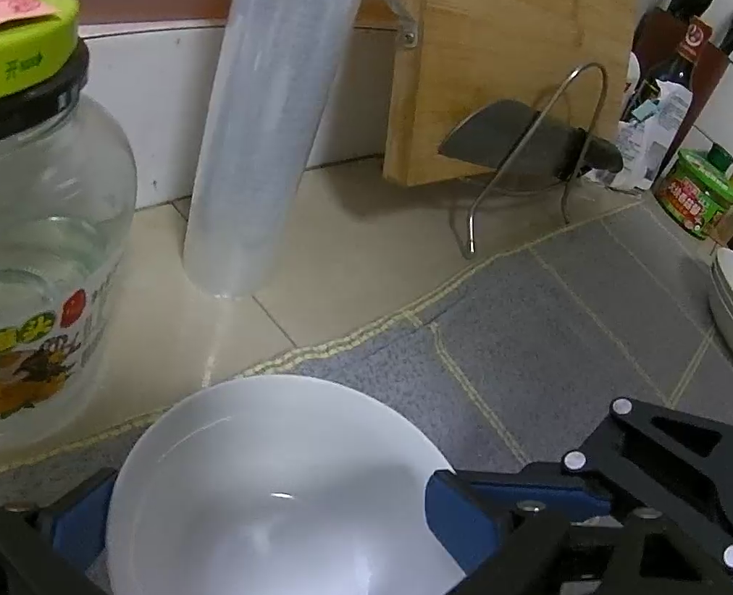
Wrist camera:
Prompt: Which is nearer in depth, the grey mat located at (575,312) or the wooden cutting board located at (510,22)?
Response: The wooden cutting board.

Prompt: Need to know the nearer one: the spot at (6,423) or the spot at (538,391).
Response: The spot at (6,423).

Prompt: What's the distance from my viewpoint to the white bowl located at (278,507)? I need it in centimeters. Round it.
Response: 17 centimetres.

Prompt: Work out how far the spot at (6,423) is from the wooden cutting board located at (510,22). I need it in centimeters. Round it.
Response: 33 centimetres.

Prompt: Tell me: the spot at (60,176) or the spot at (334,515), which is nearer the camera?
Response: The spot at (60,176).

